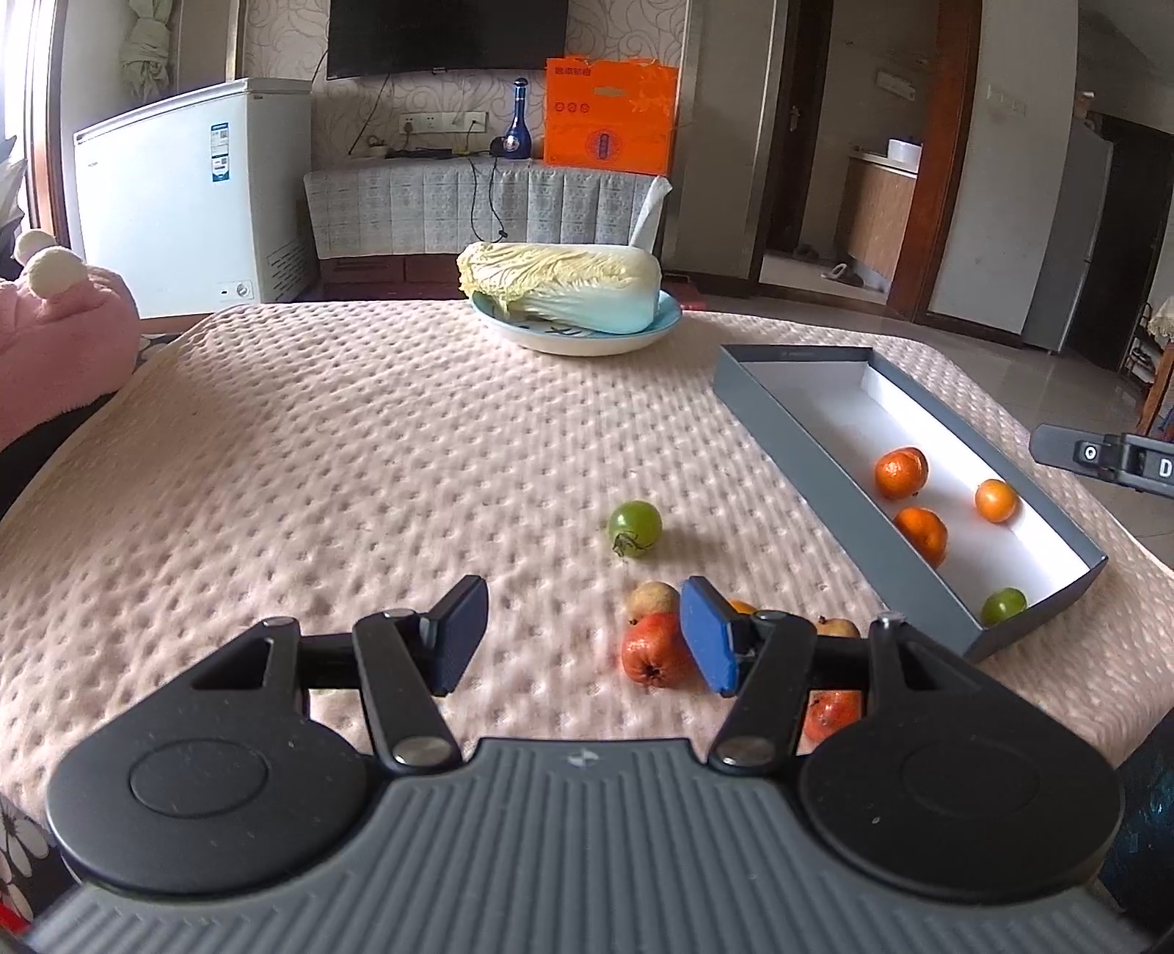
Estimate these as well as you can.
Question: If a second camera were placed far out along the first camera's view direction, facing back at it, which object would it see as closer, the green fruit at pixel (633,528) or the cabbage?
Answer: the cabbage

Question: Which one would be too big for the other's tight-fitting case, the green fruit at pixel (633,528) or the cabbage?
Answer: the cabbage

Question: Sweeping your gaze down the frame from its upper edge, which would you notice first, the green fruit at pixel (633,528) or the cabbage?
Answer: the cabbage

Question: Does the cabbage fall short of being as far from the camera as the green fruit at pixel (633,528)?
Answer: no

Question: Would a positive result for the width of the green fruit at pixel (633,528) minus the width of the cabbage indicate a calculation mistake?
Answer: yes

